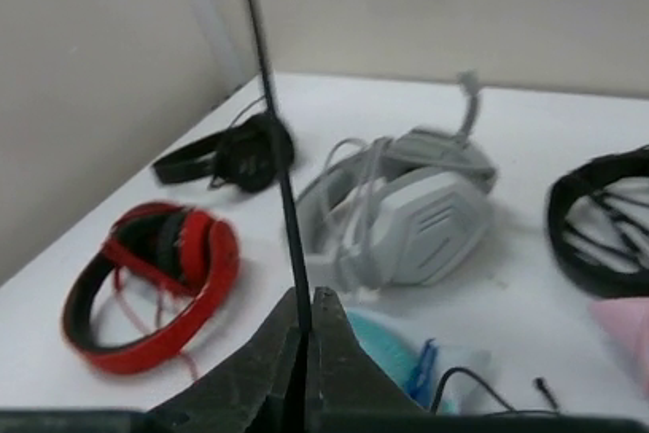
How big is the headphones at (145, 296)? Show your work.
Actual size ~ 16.8 cm
Edges: (98, 367), (202, 212)
Size in pixels = sqrt((202 - 98)**2 + (367 - 212)**2) = 187 px
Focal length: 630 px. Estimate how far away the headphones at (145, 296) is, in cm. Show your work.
Distance = focal length * actual size / size in pixels = 630 * 16.8 / 187 = 56.6 cm
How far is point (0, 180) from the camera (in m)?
0.784
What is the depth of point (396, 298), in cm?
56.2
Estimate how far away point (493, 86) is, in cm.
79.2
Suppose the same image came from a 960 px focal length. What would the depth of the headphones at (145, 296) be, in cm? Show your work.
Distance = focal length * actual size / size in pixels = 960 * 16.8 / 187 = 86.2 cm
